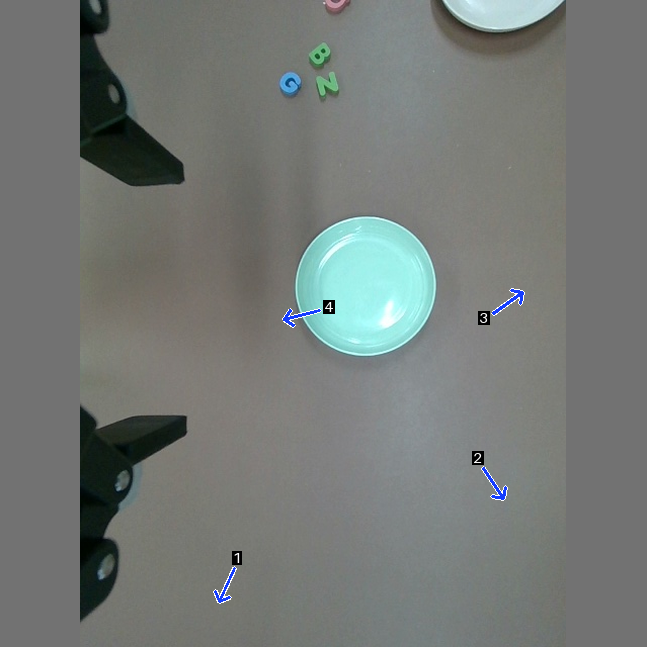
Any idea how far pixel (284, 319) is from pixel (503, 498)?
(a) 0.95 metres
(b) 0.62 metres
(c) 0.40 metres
(c)
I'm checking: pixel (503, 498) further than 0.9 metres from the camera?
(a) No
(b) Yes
(a)
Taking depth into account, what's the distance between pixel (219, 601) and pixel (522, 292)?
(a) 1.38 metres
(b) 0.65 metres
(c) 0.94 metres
(b)
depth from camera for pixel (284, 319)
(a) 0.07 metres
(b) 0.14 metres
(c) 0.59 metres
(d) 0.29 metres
(c)
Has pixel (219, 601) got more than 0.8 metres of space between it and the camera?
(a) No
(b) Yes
(a)
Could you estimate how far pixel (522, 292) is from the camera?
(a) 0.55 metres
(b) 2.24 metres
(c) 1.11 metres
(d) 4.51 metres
(a)
